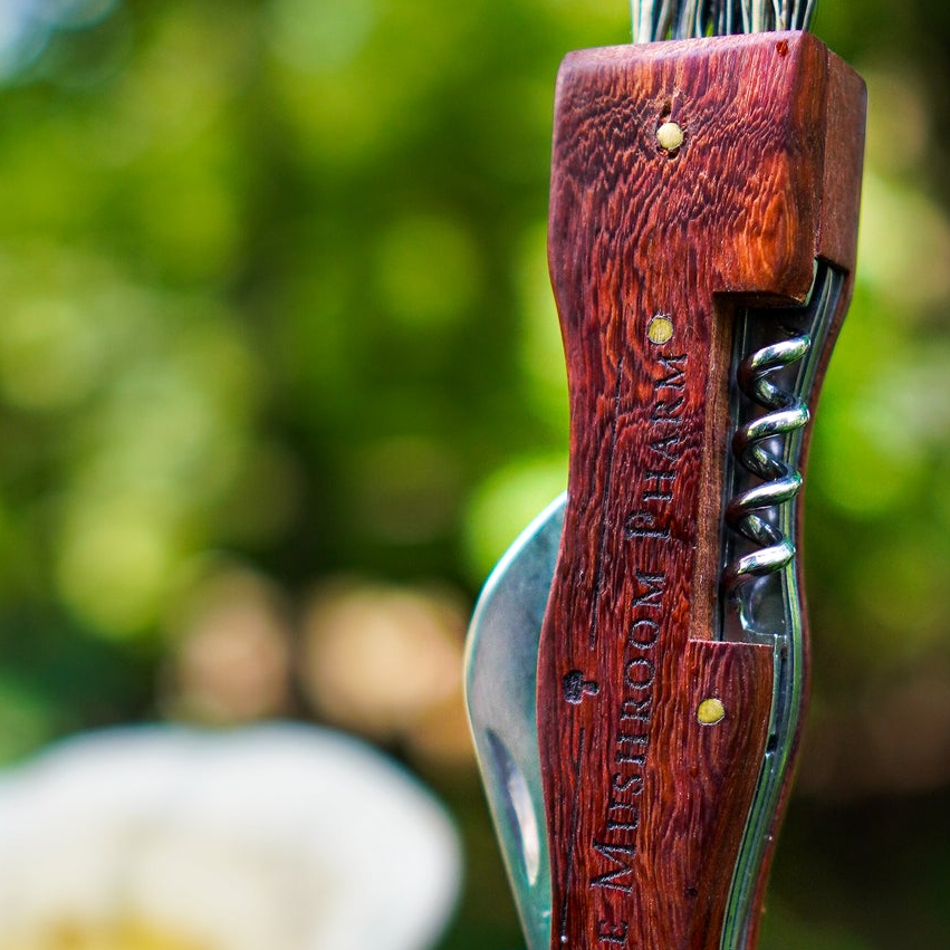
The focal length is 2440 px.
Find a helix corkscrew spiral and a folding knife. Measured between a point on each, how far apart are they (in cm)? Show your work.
Helix corkscrew spiral: pixel (765, 460), depth ≈ 25.5 cm
Folding knife: pixel (659, 719), depth ≈ 25.5 cm
Gap across the image ≈ 2.9 cm
Depth gap = 25.5 − 25.5 = 0.0 cm
Total distance = √(gap across the image² + depth gap²) = √(2.9² + 0.0²) = 2.9 cm
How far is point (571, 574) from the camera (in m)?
0.26
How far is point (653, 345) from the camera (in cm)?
25.1
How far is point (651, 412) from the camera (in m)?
0.25
